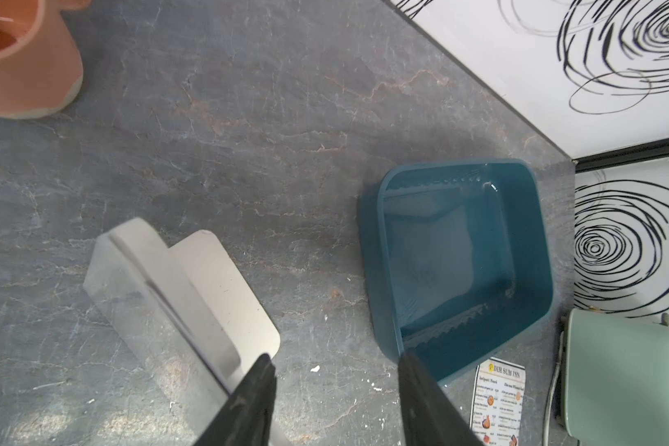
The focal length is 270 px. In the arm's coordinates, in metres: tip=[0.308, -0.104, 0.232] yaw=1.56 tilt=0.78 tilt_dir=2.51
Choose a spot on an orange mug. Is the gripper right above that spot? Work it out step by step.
Orange mug: pixel (14, 73)
Spot straight below the gripper: (230, 284)
Error right in the picture ≈ -0.145 m
Error up in the picture ≈ 0.137 m
Picture right, in the arm's axes = (cos(yaw), sin(yaw)) = (cos(1.56), sin(1.56)) = (0.011, 1.000)
Picture up, in the arm's axes = (-sin(yaw), cos(yaw)) = (-1.000, 0.011)
Move = error right × picture right + error up × picture up = -0.145 × (0.011, 1.000) + 0.137 × (-1.000, 0.011) = (-0.139, -0.143) m
New position = tip + move = (0.308, -0.104) + (-0.139, -0.143) = (0.169, -0.247) m
Length of the move = √((-0.139)² + (-0.143)²) = 0.199 m
Lined up (within 0.02 m)? 0.199 ≥ 0.02, so no
